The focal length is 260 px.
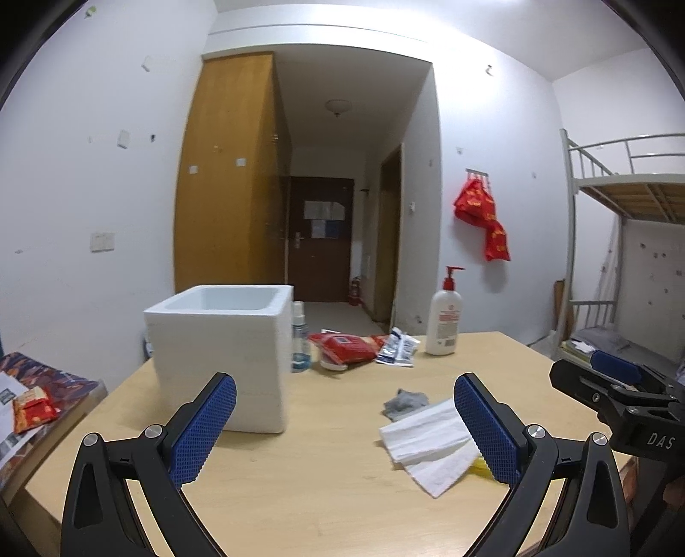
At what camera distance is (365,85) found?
1.905 m

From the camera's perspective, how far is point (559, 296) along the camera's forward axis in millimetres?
1884

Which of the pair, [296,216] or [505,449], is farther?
[296,216]

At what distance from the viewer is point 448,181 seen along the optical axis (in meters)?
1.600

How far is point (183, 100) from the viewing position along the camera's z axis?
3.946 ft

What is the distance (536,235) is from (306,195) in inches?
132.15

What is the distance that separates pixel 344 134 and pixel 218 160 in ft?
7.945

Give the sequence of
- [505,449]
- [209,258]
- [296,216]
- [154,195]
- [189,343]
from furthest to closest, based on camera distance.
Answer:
[296,216] → [209,258] → [154,195] → [189,343] → [505,449]

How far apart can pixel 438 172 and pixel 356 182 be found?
264.4cm

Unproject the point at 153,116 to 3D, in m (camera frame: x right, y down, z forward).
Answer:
(-1.118, -1.065, 0.948)

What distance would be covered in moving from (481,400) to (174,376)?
0.322 m

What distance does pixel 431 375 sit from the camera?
0.466 metres

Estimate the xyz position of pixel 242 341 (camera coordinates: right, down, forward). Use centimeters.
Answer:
(-10.9, 4.6, 26.5)

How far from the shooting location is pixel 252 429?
0.291 metres

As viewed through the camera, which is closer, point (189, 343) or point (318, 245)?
point (189, 343)

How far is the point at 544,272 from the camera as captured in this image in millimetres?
1852

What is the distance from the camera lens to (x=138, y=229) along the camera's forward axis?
3.618 feet

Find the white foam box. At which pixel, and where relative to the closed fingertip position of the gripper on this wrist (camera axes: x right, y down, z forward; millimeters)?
(218, 351), offset (-139, 23, 134)
